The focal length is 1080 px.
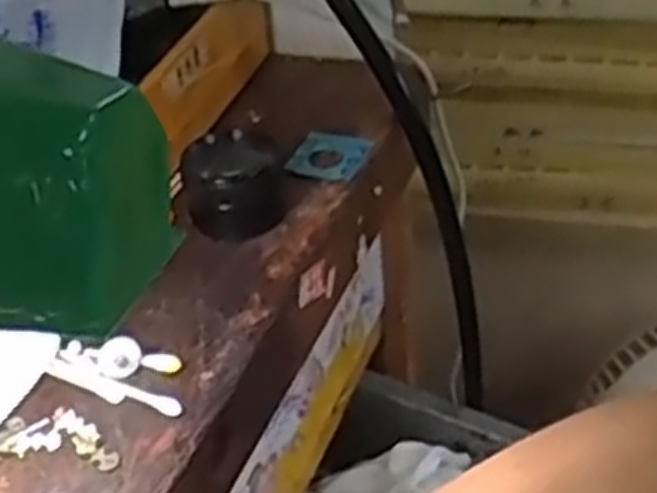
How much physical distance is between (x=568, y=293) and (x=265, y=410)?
0.61 metres

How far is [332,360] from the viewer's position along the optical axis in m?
0.52

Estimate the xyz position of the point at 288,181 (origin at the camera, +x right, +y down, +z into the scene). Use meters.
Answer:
(-0.017, -0.028, 0.467)

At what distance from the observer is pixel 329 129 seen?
51.3 cm

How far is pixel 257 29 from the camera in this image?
0.54m

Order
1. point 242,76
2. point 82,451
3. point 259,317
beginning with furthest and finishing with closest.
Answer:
point 242,76 > point 259,317 > point 82,451

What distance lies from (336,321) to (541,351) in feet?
1.78

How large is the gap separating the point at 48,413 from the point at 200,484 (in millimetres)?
57

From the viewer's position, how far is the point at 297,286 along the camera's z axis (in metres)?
0.42

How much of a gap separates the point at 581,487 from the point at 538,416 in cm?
82.9

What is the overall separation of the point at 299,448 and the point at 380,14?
0.704 ft

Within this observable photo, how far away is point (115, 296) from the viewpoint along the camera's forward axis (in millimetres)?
212

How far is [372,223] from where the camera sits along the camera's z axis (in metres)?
0.49

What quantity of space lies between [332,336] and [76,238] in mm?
323

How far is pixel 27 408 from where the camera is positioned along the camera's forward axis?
1.181ft

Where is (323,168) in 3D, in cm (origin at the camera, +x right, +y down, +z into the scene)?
(-0.2, -3.5, 47.8)

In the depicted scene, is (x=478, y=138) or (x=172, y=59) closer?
(x=172, y=59)

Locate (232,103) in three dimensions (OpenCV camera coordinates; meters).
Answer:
(-0.047, -0.069, 0.525)

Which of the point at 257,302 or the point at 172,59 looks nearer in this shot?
the point at 257,302

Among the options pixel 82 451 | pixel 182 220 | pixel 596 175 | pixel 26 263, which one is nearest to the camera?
pixel 26 263

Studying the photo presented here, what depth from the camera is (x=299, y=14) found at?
0.55 meters

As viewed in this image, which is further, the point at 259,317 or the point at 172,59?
the point at 172,59

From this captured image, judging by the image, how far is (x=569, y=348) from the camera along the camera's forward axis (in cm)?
101.6
